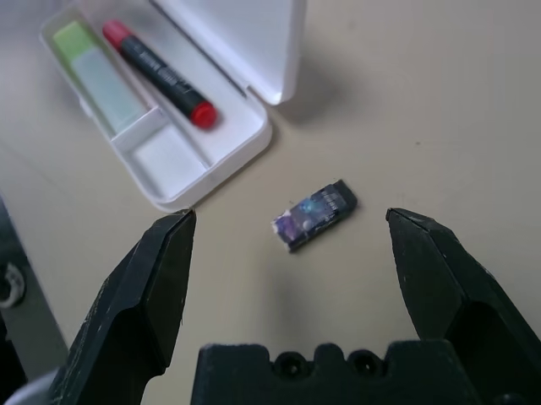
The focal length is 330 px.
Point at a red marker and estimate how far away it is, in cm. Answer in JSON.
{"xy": [192, 105], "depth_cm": 20.0}
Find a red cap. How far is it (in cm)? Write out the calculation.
Position in the image: (115, 31)
Edges: (108, 40), (123, 24)
Apparent size = sqrt((123 - 108)**2 + (40 - 24)**2) = 22 px
True size ~ 1.6 cm
Depth = focal length * true size / apparent size = 330 * 1.6 / 22 = 24.0 cm
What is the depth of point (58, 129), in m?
0.23
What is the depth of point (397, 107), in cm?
19.3
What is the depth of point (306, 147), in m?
0.19
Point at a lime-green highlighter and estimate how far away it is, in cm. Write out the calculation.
Position in the image: (117, 101)
Edges: (82, 86), (112, 65)
Apparent size = sqrt((112 - 82)**2 + (86 - 65)**2) = 37 px
True size ~ 2.7 cm
Depth = focal length * true size / apparent size = 330 * 2.7 / 37 = 24.1 cm
